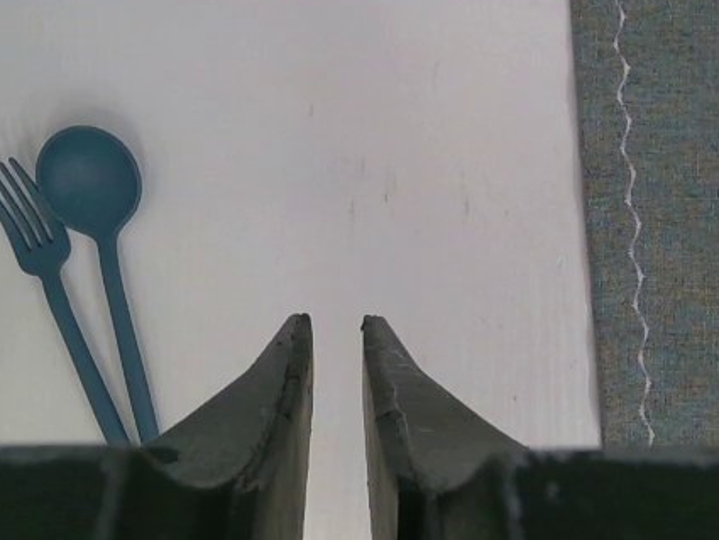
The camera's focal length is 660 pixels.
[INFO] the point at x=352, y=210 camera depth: 28.1 cm
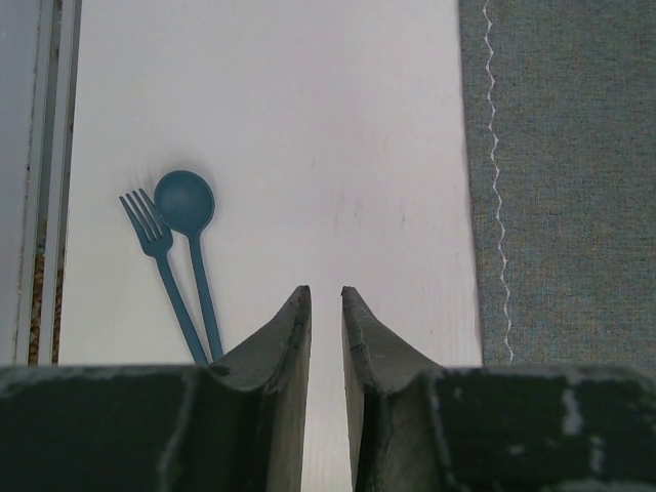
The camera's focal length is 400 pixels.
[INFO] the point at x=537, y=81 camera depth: 30.1 cm
